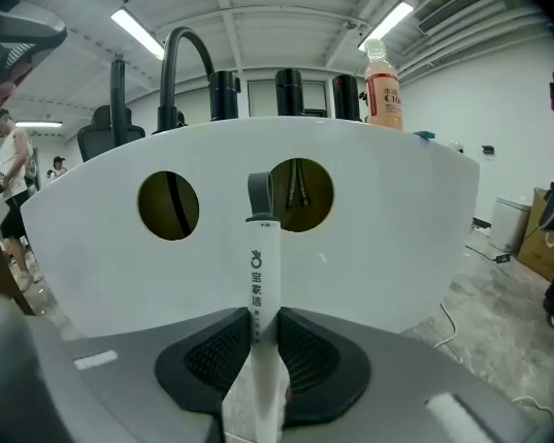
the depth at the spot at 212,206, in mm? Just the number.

196

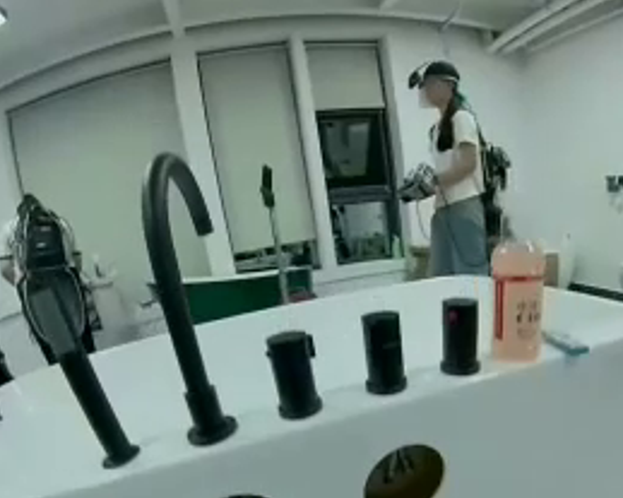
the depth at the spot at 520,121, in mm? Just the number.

3436

